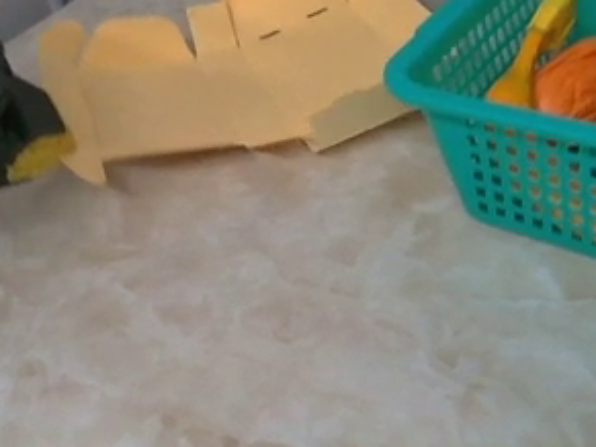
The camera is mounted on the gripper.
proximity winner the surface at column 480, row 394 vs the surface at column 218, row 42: The surface at column 480, row 394
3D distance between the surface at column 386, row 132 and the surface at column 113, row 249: 8in
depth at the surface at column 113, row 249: 20in
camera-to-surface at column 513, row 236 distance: 19in
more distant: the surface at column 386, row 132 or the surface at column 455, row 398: The surface at column 386, row 132
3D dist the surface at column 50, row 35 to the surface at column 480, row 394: 18in
